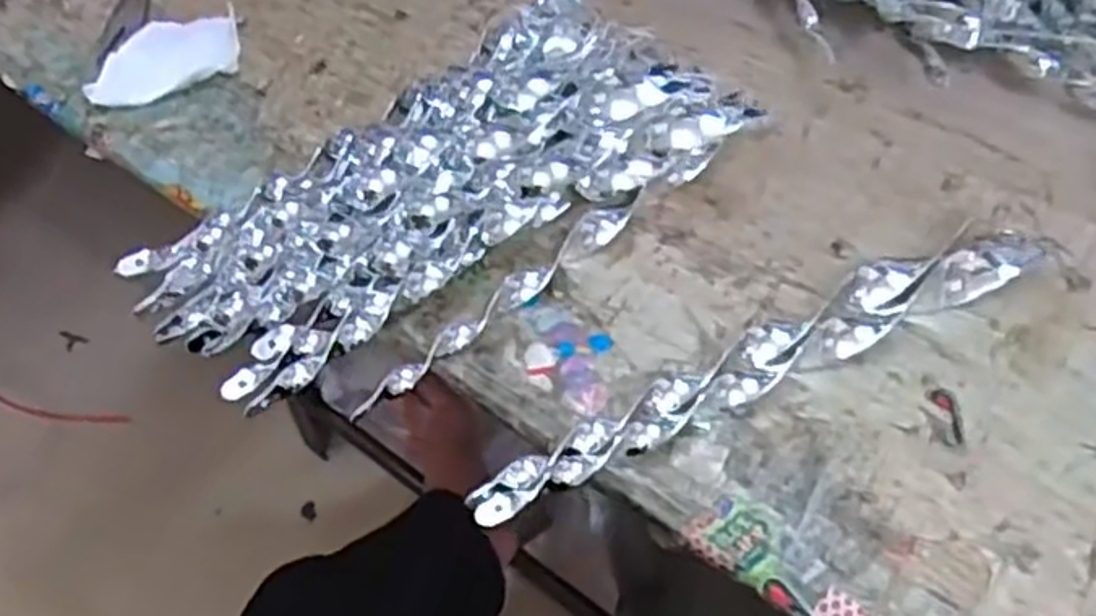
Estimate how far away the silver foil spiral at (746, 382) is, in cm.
43.9
